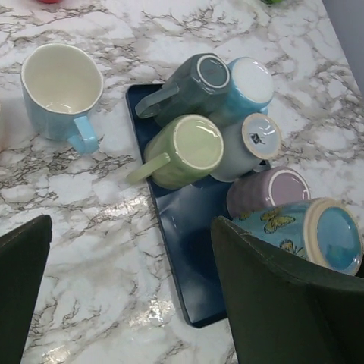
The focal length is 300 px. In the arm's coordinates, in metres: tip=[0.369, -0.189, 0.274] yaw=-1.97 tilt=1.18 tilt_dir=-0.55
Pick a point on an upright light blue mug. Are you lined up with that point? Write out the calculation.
Upright light blue mug: at (61, 84)
Spot straight below the gripper: (72, 252)
Error right in the picture ~ -0.033 m
Error up in the picture ~ 0.197 m
Picture right, in the arm's axes = (cos(yaw), sin(yaw)) = (cos(-1.97), sin(-1.97)) = (-0.389, -0.921)
Picture up, in the arm's axes = (-sin(yaw), cos(yaw)) = (0.921, -0.389)
Move = error right * picture right + error up * picture up = -0.033 * (-0.389, -0.921) + 0.197 * (0.921, -0.389) = (0.194, -0.046) m
Goal = tip + move = (0.369, -0.189) + (0.194, -0.046) = (0.563, -0.235) m
Length of the move = sqrt(0.194**2 + (-0.046)**2) = 0.199 m
Lined up (within 0.02 m)? 0.199 >= 0.02, so no
